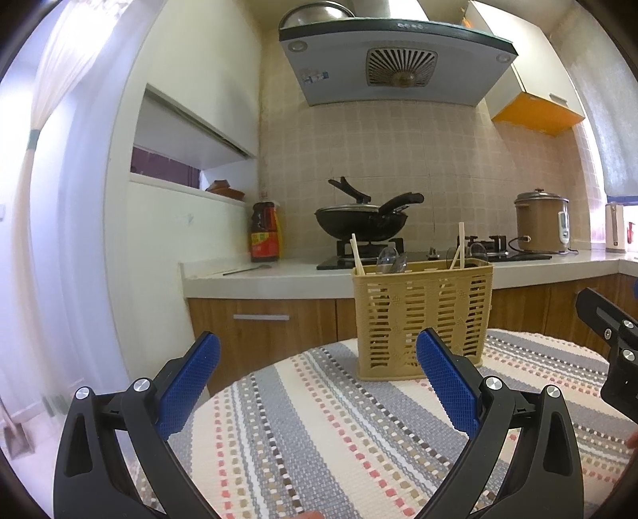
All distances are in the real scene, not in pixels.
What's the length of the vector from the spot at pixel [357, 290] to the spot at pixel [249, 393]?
7.6 inches.
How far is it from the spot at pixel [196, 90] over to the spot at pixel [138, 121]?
8.3 inches.
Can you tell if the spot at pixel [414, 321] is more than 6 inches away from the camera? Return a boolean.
True
